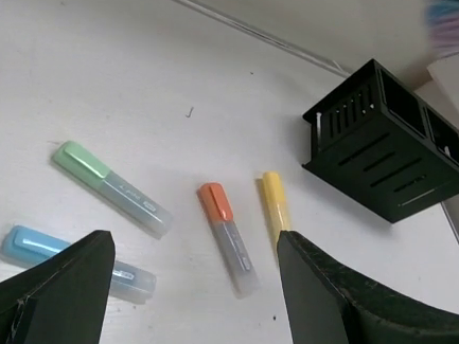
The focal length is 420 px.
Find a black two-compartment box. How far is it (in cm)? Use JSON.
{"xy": [385, 149], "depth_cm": 51.5}
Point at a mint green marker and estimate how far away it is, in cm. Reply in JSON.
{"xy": [72, 158], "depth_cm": 35.1}
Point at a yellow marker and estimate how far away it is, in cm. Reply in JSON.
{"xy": [275, 197], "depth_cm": 47.5}
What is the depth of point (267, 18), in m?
0.695
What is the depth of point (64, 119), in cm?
37.8
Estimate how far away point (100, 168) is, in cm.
36.1
